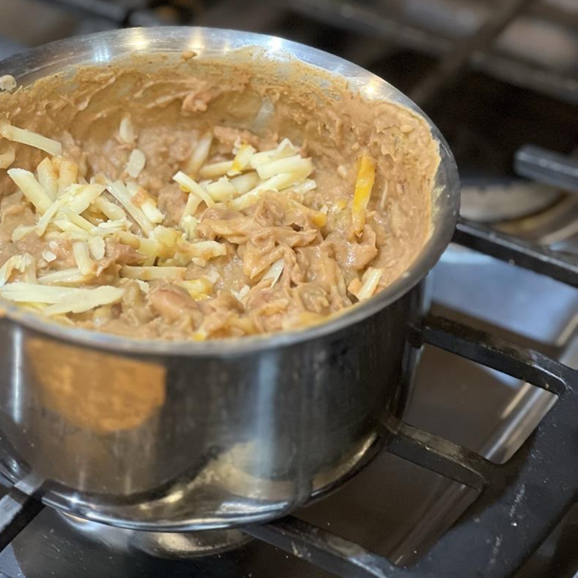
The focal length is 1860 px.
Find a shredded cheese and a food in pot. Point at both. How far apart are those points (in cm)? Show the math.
Shredded cheese: at (362, 193), depth ≈ 66.1 cm
Food in pot: at (185, 198), depth ≈ 68.1 cm
Difference in the image plane ≈ 6.3 cm
Depth difference = 68.1 - 66.1 = 2.0 cm
Total distance = √(difference in the image plane² + depth difference²) = √(6.3² + 2.0²) = 6.6 cm
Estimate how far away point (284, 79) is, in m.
0.682
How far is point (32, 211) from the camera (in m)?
0.658
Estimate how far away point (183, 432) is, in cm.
56.5
